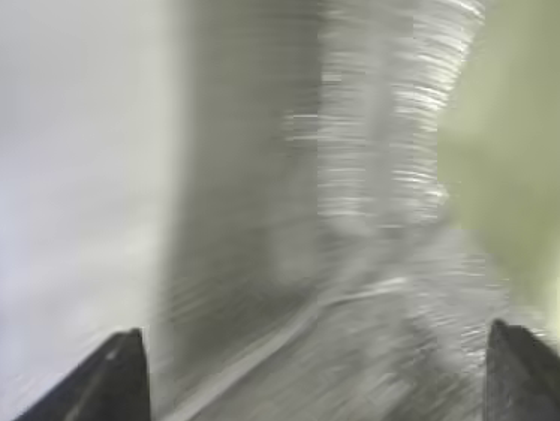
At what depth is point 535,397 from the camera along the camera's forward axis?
0.308 feet

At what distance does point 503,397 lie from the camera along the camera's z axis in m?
0.107

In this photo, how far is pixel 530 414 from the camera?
0.095 meters

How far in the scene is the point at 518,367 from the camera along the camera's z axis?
10.0cm
